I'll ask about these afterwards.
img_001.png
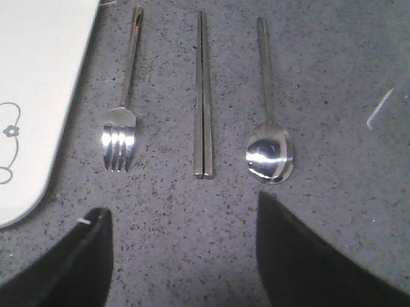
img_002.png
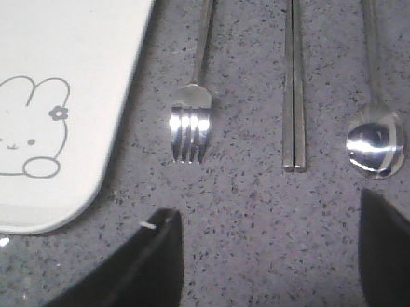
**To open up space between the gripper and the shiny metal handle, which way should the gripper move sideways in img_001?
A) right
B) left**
A

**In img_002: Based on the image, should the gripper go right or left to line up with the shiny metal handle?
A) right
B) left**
A

